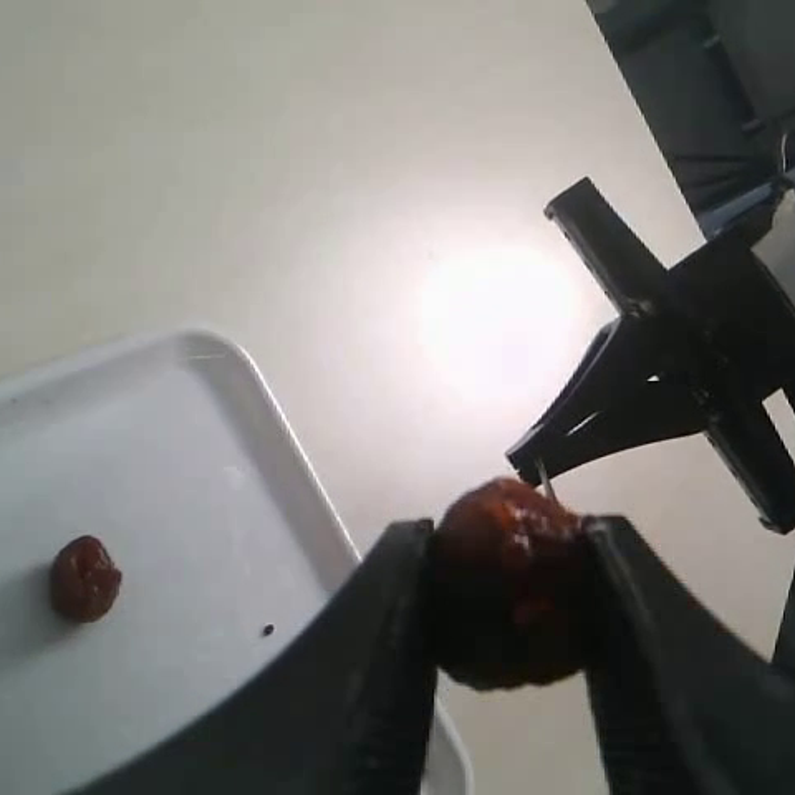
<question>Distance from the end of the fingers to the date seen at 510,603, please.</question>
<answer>0.013 m.</answer>
